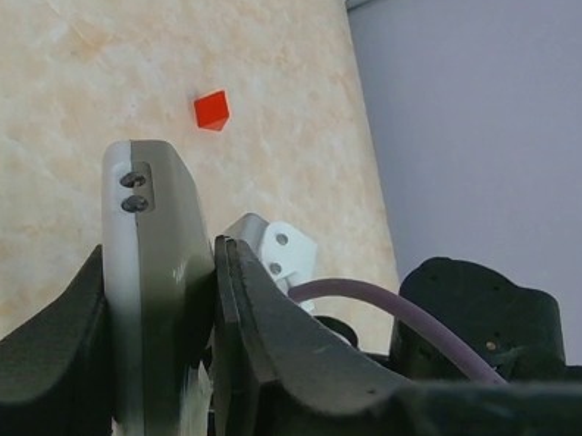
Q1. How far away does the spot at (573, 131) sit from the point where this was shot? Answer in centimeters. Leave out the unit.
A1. 85.7

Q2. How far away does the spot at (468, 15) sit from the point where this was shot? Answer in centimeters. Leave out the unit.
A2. 93.5

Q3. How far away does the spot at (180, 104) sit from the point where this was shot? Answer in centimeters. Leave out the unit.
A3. 54.4

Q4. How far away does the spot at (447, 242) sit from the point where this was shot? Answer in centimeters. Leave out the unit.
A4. 92.6

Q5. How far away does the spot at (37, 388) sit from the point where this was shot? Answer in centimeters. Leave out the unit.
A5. 6.7

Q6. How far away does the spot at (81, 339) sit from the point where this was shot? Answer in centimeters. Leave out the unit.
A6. 8.8

